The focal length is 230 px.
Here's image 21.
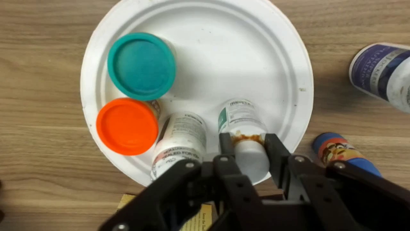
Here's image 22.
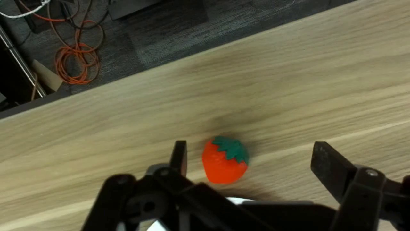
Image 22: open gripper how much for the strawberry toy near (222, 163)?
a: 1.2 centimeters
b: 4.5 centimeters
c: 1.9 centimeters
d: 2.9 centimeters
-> b
